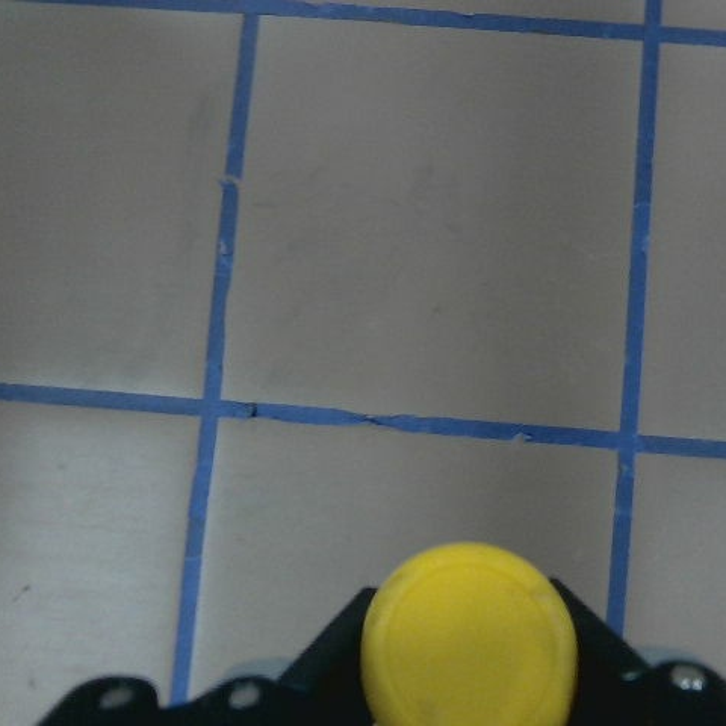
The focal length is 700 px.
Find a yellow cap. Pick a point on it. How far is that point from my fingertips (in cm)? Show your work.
Where the fingertips would meet: pixel (458, 621), depth ≈ 16.0 cm
Yellow cap: pixel (468, 634), depth ≈ 12.0 cm
Forward = object depth - fingertip depth = 12.0 - 16.0 = -4.0 cm
Right of the fingertips ≈ -0.1 cm
Down from the fingertips ≈ -1.3 cm
Straight-line distance = sqrt(forward^2 + right^2 + down^2) = sqrt((-4.0)^2 + (-0.1)^2 + (-1.3)^2) = 4.2 cm
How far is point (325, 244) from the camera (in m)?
0.41
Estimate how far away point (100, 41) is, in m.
0.42
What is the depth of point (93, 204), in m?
0.41
